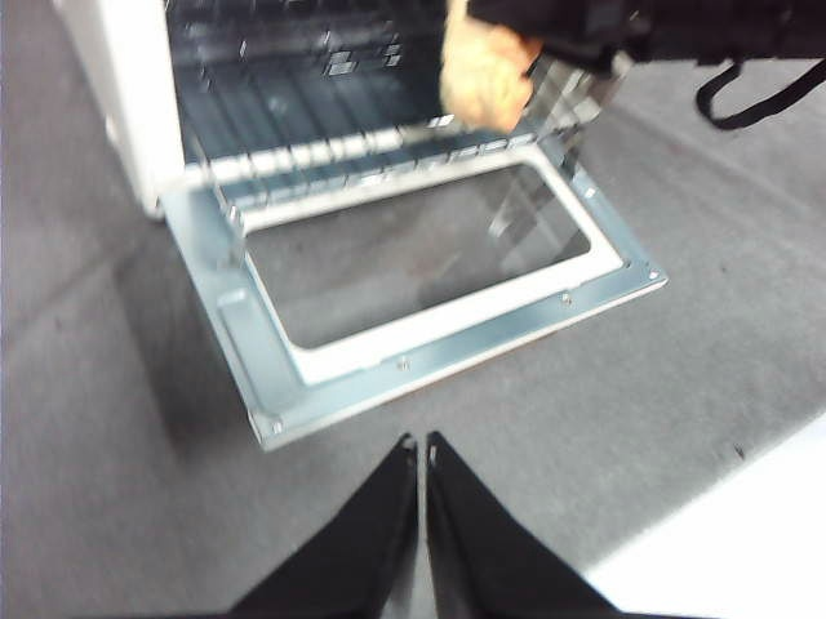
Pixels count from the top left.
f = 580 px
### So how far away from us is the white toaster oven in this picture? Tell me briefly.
From where the picture was taken, the white toaster oven is about 40 cm away.

